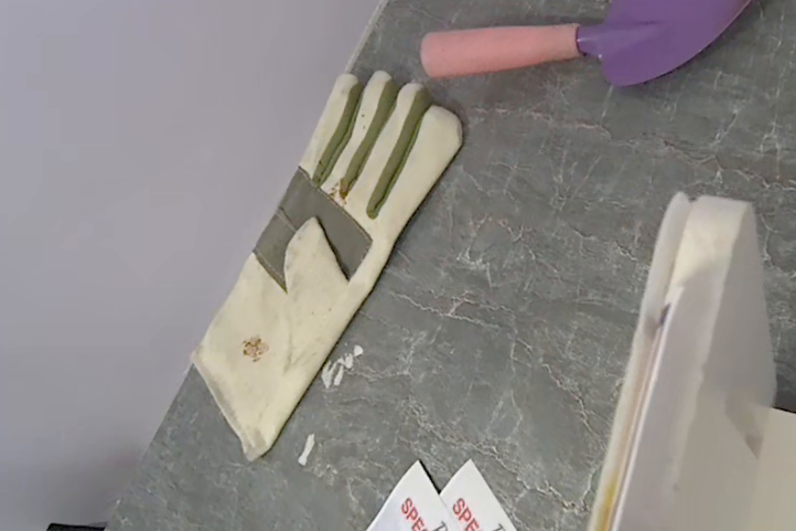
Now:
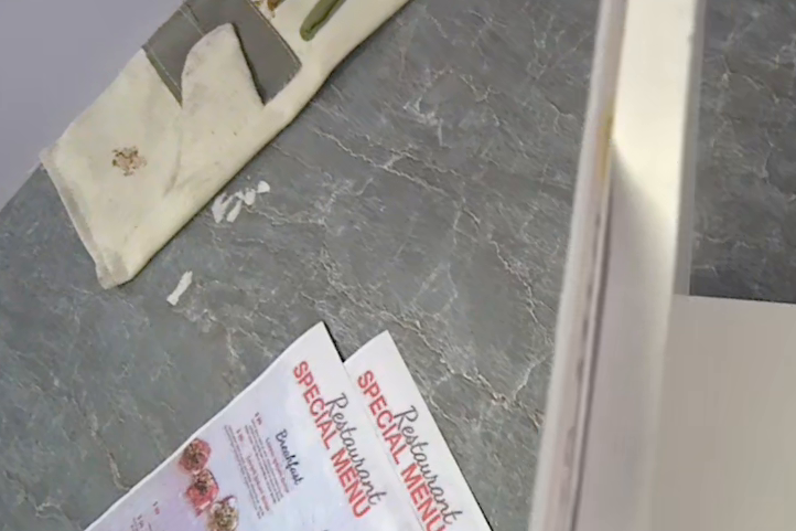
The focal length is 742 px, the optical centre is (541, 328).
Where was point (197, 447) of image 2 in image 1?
out of view
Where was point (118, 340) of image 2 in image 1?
[267, 503]
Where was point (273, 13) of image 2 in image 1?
[345, 201]
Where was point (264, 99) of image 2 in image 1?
[347, 276]
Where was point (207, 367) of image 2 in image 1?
[336, 515]
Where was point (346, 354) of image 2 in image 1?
[441, 486]
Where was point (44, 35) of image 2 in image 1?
[180, 261]
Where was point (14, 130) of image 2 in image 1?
[170, 340]
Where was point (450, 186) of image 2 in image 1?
[502, 321]
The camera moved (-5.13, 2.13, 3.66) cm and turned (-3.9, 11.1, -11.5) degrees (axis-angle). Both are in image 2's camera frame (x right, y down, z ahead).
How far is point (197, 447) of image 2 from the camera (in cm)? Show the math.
In image 1: out of view, so can't triangulate
Estimated depth ≈ 36.9 cm
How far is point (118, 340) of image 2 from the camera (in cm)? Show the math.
In image 1: (267, 503)
Lens distortion: small, but non-square pixels can throw off triangulation
Estimated depth ≈ 40.9 cm
